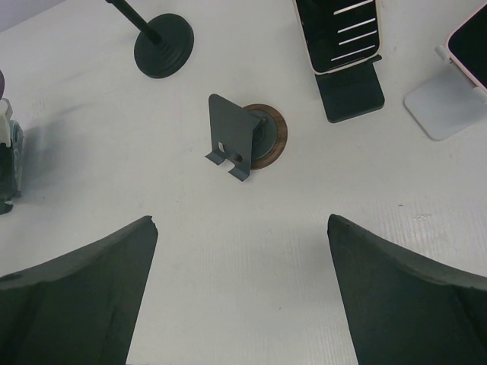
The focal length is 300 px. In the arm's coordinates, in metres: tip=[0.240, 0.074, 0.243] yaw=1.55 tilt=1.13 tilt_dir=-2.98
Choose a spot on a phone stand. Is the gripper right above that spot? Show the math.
Phone stand: at (249, 134)
Spot straight below the gripper: (311, 238)
Gap right in the picture ≈ -0.052 m
Gap up in the picture ≈ 0.113 m
Picture right, in the arm's axes = (cos(yaw), sin(yaw)) = (cos(1.55), sin(1.55)) = (0.021, 1.000)
Picture up, in the arm's axes = (-sin(yaw), cos(yaw)) = (-1.000, 0.021)
Move = gap right · picture right + gap up · picture up = -0.052 · (0.021, 1.000) + 0.113 · (-1.000, 0.021) = (-0.114, -0.050) m
Target = tip + move = (0.240, 0.074) + (-0.114, -0.050) = (0.126, 0.024) m
Distance to move = √((-0.114)² + (-0.050)²) = 0.124 m
Lined up (within 0.02 m)? 0.124 ≥ 0.02, so no
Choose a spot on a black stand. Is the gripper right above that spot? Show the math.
Black stand: at (164, 41)
Spot straight below the gripper: (311, 238)
Gap right in the picture ≈ -0.218 m
Gap up in the picture ≈ 0.319 m
Picture right, in the arm's axes = (cos(yaw), sin(yaw)) = (cos(1.55), sin(1.55)) = (0.021, 1.000)
Picture up, in the arm's axes = (-sin(yaw), cos(yaw)) = (-1.000, 0.021)
Move = gap right · picture right + gap up · picture up = -0.218 · (0.021, 1.000) + 0.319 · (-1.000, 0.021) = (-0.324, -0.211) m
Target = tip + move = (0.240, 0.074) + (-0.324, -0.211) = (-0.084, -0.137) m
Distance to move = √((-0.324)² + (-0.211)²) = 0.387 m
Lined up (within 0.02 m)? 0.387 ≥ 0.02, so no
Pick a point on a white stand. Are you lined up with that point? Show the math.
White stand: at (449, 104)
Spot straight below the gripper: (311, 238)
Gap right in the picture ≈ 0.161 m
Gap up in the picture ≈ 0.145 m
Picture right, in the arm's axes = (cos(yaw), sin(yaw)) = (cos(1.55), sin(1.55)) = (0.021, 1.000)
Picture up, in the arm's axes = (-sin(yaw), cos(yaw)) = (-1.000, 0.021)
Move = gap right · picture right + gap up · picture up = 0.161 · (0.021, 1.000) + 0.145 · (-1.000, 0.021) = (-0.142, 0.164) m
Target = tip + move = (0.240, 0.074) + (-0.142, 0.164) = (0.098, 0.238) m
Distance to move = √((-0.142)² + 0.164²) = 0.217 m
Lined up (within 0.02 m)? 0.217 ≥ 0.02, so no
